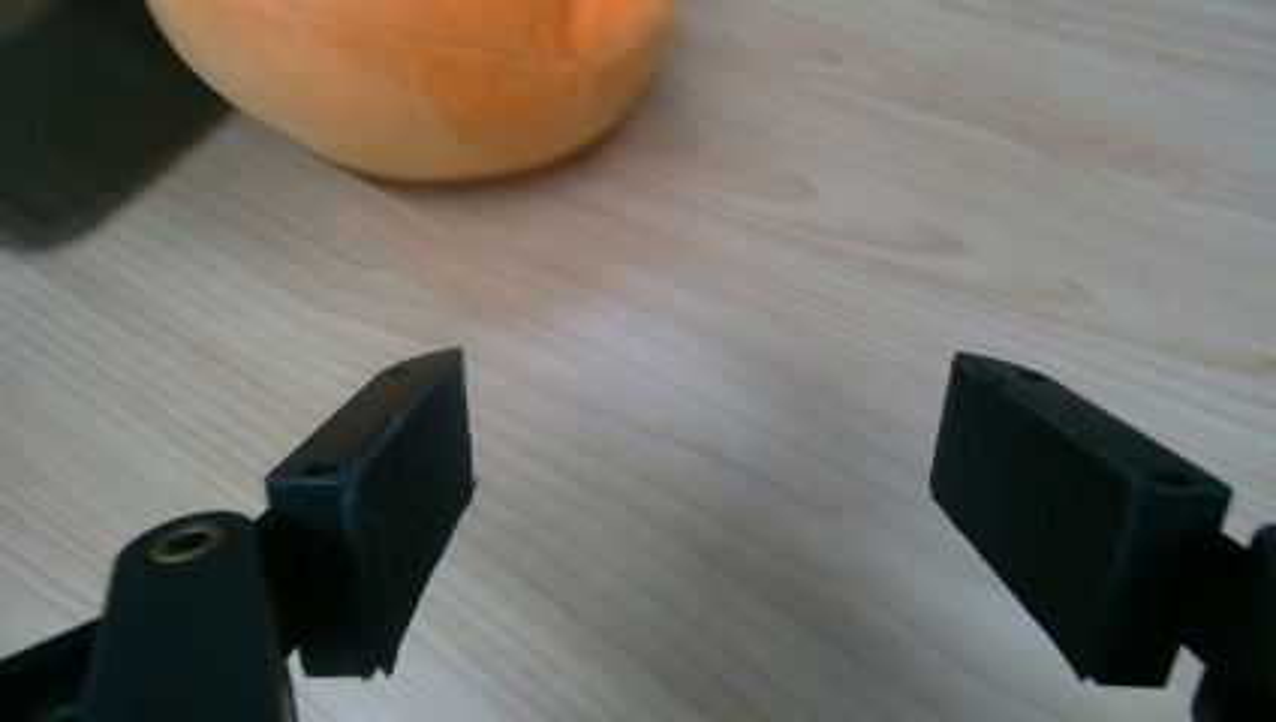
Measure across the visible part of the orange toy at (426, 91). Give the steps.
True span ~ 12.0 cm
Edge pixels: (218, 91), (639, 91)
Span in the image = 639 - 218 = 421 px
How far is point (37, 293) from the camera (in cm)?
21.7
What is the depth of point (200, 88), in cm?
25.6
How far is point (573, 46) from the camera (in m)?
0.167
